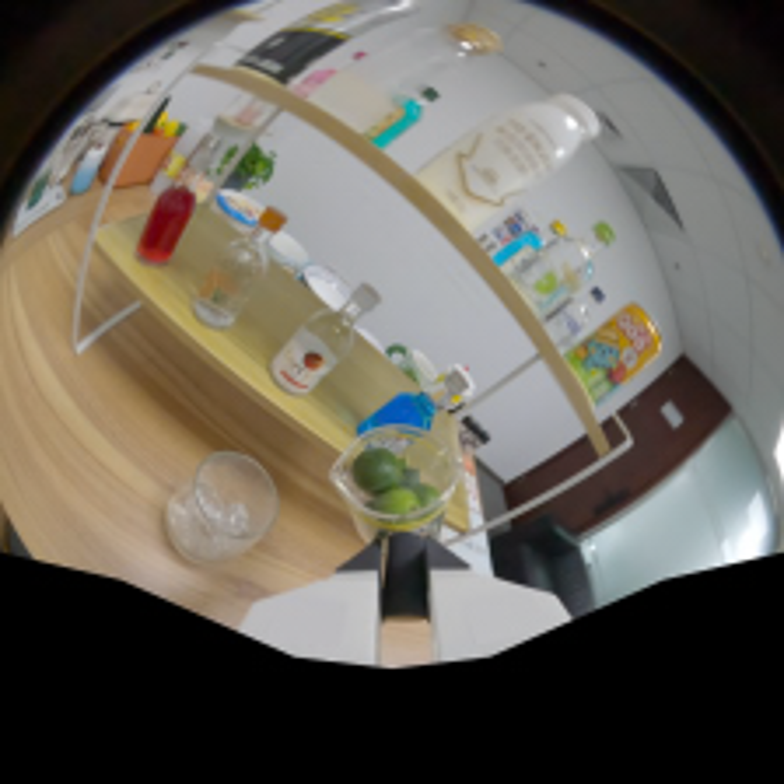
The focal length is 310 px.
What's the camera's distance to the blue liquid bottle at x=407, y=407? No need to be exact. approximately 237 millimeters
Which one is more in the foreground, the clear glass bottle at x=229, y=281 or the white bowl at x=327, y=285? the clear glass bottle
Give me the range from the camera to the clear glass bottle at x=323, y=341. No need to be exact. approximately 199 millimeters
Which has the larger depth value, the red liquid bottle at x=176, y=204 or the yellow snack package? the yellow snack package
